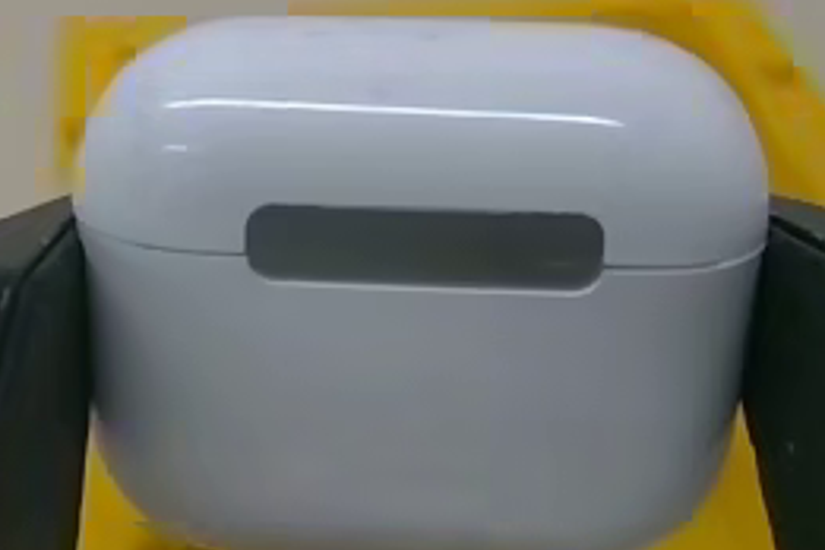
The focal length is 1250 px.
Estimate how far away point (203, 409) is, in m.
0.089
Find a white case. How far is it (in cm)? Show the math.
Position in the image: (425, 270)
Edge pixels: (94, 285), (748, 301)
Size in the image = √((748 - 94)² + (301 - 285)²) = 654 px
Real size ≈ 4.5 cm
Depth = focal length × real size / size in the image = 1250 × 4.5 / 654 = 8.6 cm
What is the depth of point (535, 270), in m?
0.084
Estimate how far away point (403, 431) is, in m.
0.088
